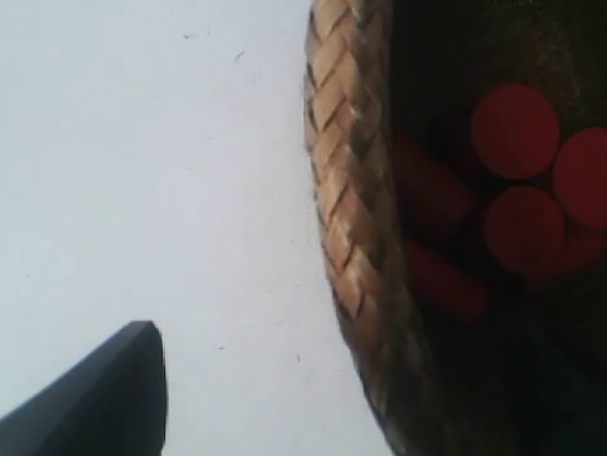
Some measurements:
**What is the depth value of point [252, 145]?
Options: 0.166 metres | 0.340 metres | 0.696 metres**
0.340 metres

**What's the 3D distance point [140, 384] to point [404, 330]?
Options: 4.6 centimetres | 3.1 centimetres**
4.6 centimetres

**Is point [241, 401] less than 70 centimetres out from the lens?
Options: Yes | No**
Yes

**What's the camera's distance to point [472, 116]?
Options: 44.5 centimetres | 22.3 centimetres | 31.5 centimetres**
31.5 centimetres

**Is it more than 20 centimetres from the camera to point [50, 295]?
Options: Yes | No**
Yes

